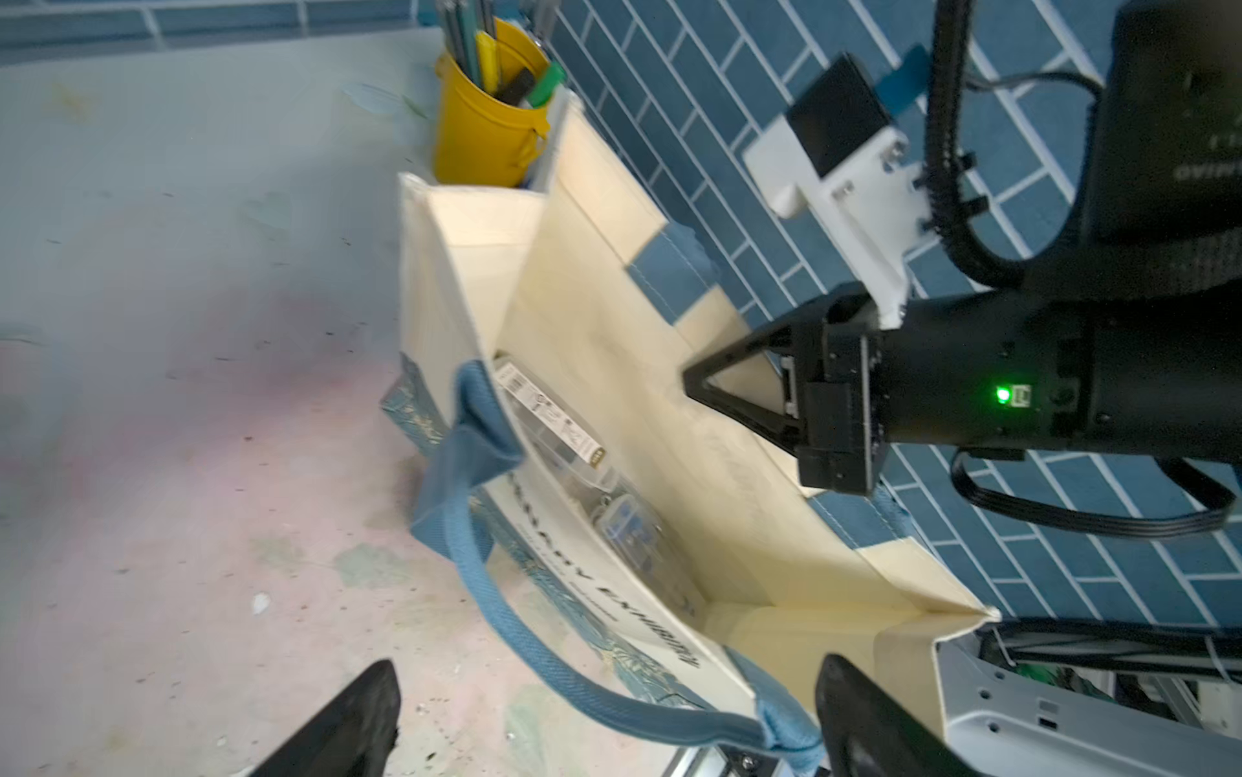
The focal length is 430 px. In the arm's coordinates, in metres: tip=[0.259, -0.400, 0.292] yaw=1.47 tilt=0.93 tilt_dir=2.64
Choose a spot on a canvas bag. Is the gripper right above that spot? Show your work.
Canvas bag: pixel (550, 230)
Going straight down, the gripper lands at: (436, 611)
Error right in the picture ≈ 0.011 m
Error up in the picture ≈ 0.189 m
Picture right, in the arm's axes = (cos(yaw), sin(yaw)) = (cos(1.47), sin(1.47)) = (0.101, 0.995)
Picture up, in the arm's axes = (-sin(yaw), cos(yaw)) = (-0.995, 0.101)
Move = error right × picture right + error up × picture up = 0.011 × (0.101, 0.995) + 0.189 × (-0.995, 0.101) = (-0.187, 0.030) m
Goal = tip + move = (0.259, -0.400) + (-0.187, 0.030) = (0.072, -0.370) m
Length of the move = √((-0.187)² + 0.030²) = 0.189 m
Lined up (within 0.02 m)? 0.189 ≥ 0.02, so no
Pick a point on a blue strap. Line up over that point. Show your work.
Blue strap: pixel (786, 737)
Going straight down, the gripper lands at: (436, 611)
Error right in the picture ≈ 0.023 m
Error up in the picture ≈ -0.012 m
Picture right, in the arm's axes = (cos(yaw), sin(yaw)) = (cos(1.47), sin(1.47)) = (0.101, 0.995)
Picture up, in the arm's axes = (-sin(yaw), cos(yaw)) = (-0.995, 0.101)
Move = error right × picture right + error up × picture up = 0.023 × (0.101, 0.995) + (-0.012) × (-0.995, 0.101) = (0.014, 0.022) m
Goal = tip + move = (0.259, -0.400) + (0.014, 0.022) = (0.273, -0.378) m
Length of the move = √(0.014² + 0.022²) = 0.026 m
Already lined up (within 0.02 m)? 0.026 ≥ 0.02, so no
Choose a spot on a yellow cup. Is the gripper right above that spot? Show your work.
Yellow cup: pixel (489, 144)
Going straight down, the gripper lands at: (436, 611)
Error right in the picture ≈ -0.014 m, ignoring height (the point only appears right of the landing spot because of the viewpoint)
Error up in the picture ≈ 0.346 m
Picture right, in the arm's axes = (cos(yaw), sin(yaw)) = (cos(1.47), sin(1.47)) = (0.101, 0.995)
Picture up, in the arm's axes = (-sin(yaw), cos(yaw)) = (-0.995, 0.101)
Move = error right × picture right + error up × picture up = -0.014 × (0.101, 0.995) + 0.346 × (-0.995, 0.101) = (-0.346, 0.021) m
Goal = tip + move = (0.259, -0.400) + (-0.346, 0.021) = (-0.087, -0.379) m
Length of the move = √((-0.346)² + 0.021²) = 0.347 m
Lined up (within 0.02 m)? 0.347 ≥ 0.02, so no
